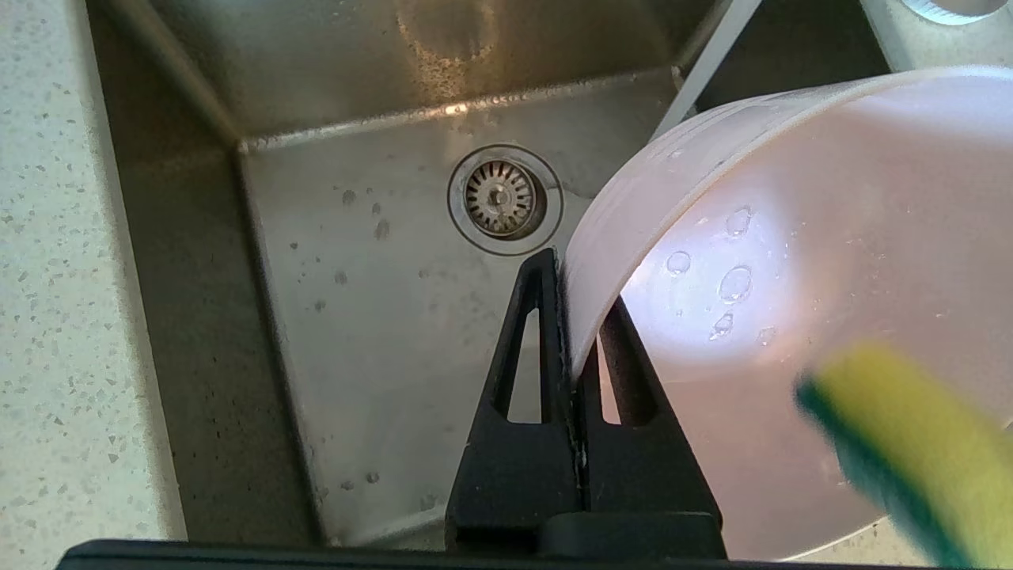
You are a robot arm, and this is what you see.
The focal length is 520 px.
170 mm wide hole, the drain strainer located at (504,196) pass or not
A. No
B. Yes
B.
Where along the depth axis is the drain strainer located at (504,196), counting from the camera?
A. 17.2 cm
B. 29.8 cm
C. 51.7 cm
C.
